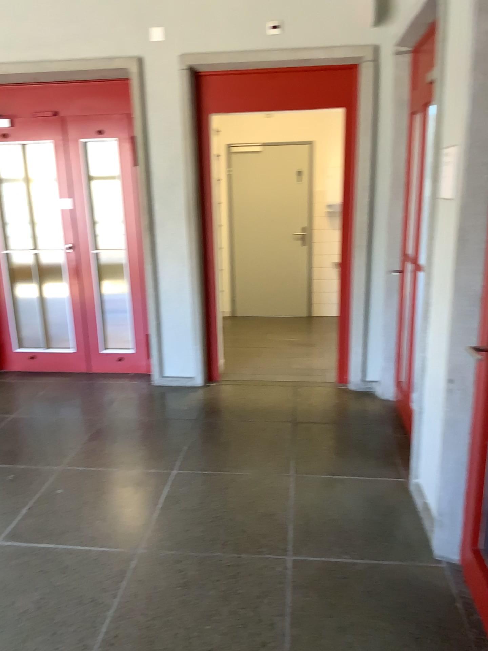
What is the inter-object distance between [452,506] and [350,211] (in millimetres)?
2358

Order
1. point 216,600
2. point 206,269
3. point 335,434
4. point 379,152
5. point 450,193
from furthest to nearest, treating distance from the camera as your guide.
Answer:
point 206,269, point 379,152, point 335,434, point 216,600, point 450,193

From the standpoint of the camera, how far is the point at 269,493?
282 centimetres

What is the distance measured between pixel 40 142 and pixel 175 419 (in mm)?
2460

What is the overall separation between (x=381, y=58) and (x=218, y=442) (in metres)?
2.77

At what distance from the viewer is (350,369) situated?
4270 mm

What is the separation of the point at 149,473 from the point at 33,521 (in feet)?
2.18

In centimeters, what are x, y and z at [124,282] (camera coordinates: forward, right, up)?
(452, -99, 30)

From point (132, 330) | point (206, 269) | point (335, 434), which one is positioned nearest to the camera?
point (335, 434)

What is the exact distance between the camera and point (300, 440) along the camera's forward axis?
3.41 meters

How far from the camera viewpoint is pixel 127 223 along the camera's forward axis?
14.2ft

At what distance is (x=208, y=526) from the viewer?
256cm

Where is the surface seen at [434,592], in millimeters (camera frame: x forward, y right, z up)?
(2105, 748, -1069)

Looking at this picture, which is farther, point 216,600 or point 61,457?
point 61,457

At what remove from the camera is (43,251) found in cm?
452

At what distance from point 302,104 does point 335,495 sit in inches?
105

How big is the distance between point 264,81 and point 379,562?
126 inches

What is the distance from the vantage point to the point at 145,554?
238 centimetres

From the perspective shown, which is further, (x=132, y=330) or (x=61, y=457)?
(x=132, y=330)

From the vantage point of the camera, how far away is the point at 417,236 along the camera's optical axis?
3104 millimetres

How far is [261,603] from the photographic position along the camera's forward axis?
2.09 m

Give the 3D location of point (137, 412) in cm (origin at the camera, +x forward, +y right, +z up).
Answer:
(387, -76, -67)

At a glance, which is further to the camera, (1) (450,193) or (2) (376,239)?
(2) (376,239)
